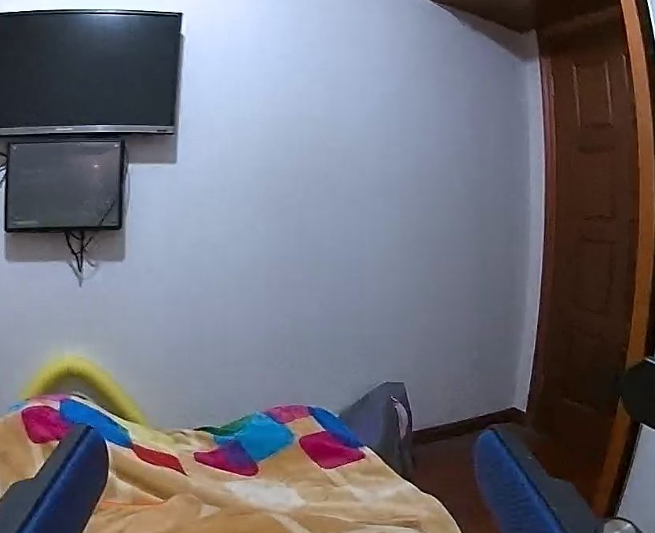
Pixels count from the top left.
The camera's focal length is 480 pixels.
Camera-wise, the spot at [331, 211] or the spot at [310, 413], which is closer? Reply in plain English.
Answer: Of the spot at [331, 211] and the spot at [310, 413], the one in front from the camera's view is the spot at [310, 413].
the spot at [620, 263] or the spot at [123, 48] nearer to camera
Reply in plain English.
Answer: In this photo, of the spot at [620, 263] and the spot at [123, 48], the one closer to the camera is the spot at [123, 48].
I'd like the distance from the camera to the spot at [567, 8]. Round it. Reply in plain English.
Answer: From the lens, the spot at [567, 8] is about 181 centimetres away.
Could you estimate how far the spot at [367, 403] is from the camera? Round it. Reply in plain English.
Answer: Measured from the camera, the spot at [367, 403] is 176 centimetres away.
